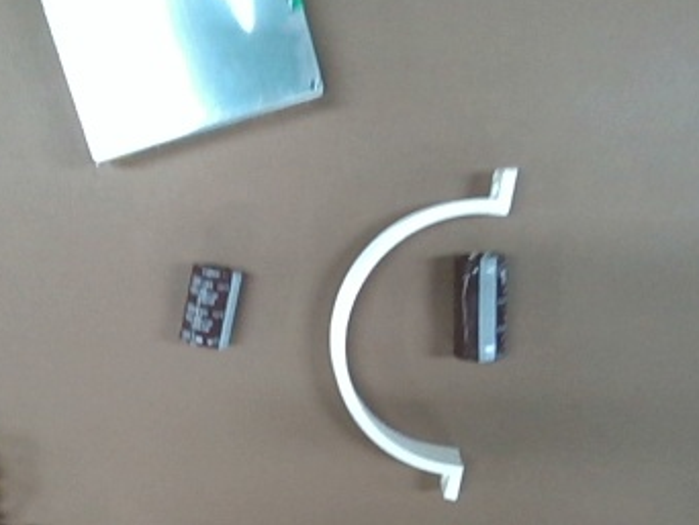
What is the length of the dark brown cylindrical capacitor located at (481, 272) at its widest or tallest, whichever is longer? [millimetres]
62 mm.
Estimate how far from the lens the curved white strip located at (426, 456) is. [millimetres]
487 mm.
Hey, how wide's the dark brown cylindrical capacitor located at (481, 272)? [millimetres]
29 mm.
